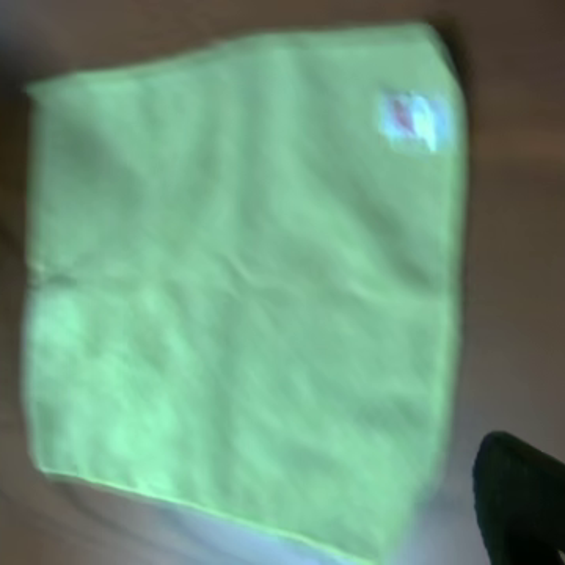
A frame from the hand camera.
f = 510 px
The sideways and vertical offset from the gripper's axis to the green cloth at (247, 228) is 0.013 m to the right and 0.031 m down.
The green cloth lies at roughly 0.318 m from the camera.
